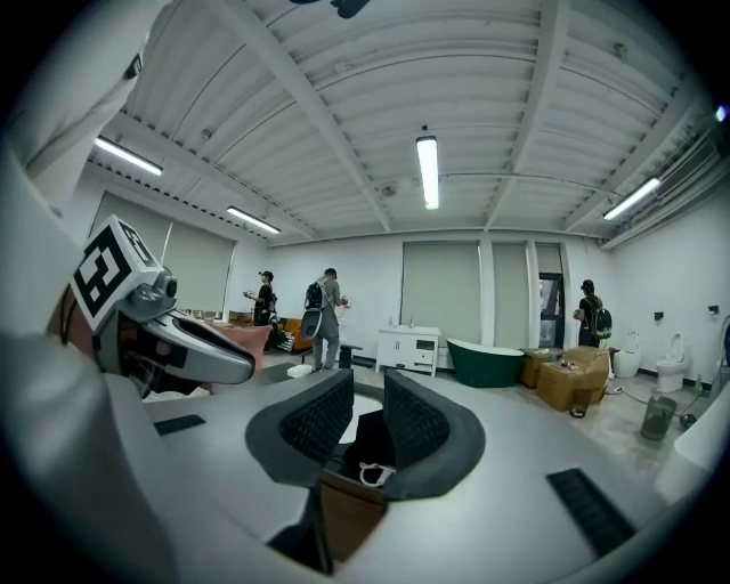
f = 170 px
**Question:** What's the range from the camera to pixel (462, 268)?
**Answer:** 316.6 cm

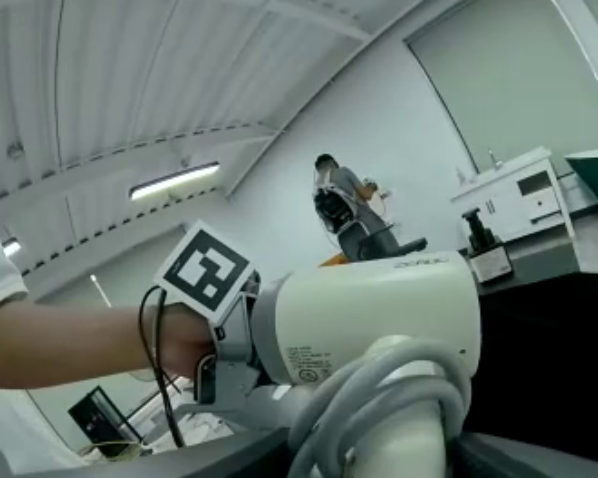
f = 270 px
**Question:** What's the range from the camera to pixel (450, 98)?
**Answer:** 265.3 cm

